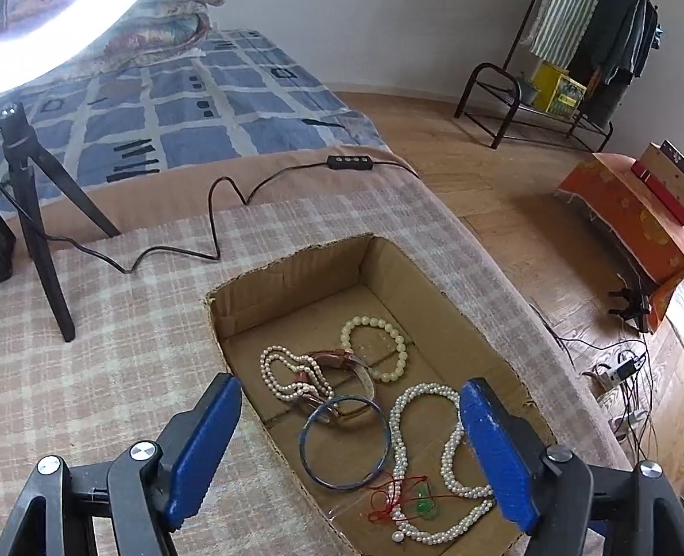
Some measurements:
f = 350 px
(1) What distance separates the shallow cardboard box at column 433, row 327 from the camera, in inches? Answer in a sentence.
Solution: It's about 11.7 inches away.
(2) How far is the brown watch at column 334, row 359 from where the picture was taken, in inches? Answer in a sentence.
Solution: I'd say 10.6 inches.
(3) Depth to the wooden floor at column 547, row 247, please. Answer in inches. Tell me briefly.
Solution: Close to 44.0 inches.
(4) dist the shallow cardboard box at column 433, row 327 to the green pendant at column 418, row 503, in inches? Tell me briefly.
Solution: Best guess: 5.8 inches.
